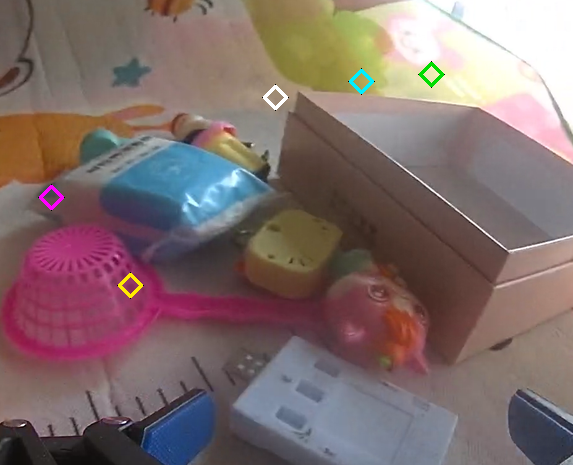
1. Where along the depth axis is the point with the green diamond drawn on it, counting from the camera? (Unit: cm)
51.8
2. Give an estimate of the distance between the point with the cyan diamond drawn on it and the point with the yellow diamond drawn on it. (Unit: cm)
39.5
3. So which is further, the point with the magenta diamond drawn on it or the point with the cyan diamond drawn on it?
point with the cyan diamond drawn on it
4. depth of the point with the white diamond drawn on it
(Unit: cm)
48.3
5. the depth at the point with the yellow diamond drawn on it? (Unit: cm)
19.3
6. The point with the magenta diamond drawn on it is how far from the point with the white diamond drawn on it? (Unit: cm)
30.3
